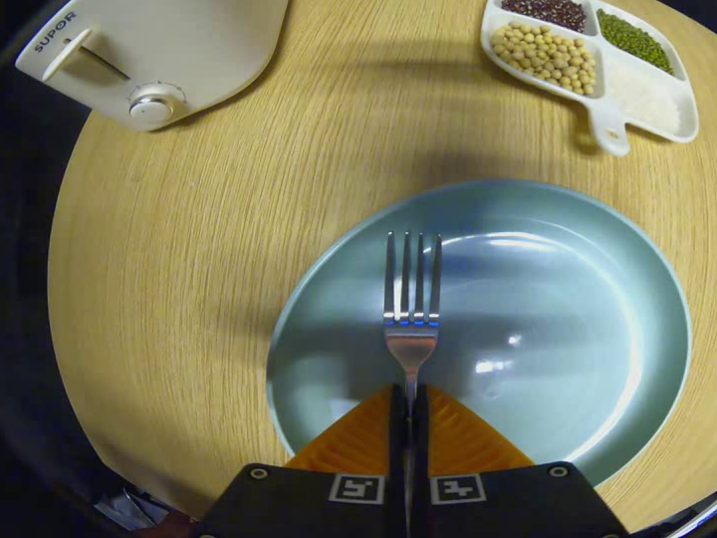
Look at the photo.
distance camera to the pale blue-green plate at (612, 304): 12.3 centimeters
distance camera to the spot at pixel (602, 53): 11.5 centimeters
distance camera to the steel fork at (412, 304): 14.0 centimeters
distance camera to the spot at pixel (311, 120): 16.7 centimeters
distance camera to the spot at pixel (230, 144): 17.7 centimeters
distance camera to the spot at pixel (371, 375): 14.9 centimeters
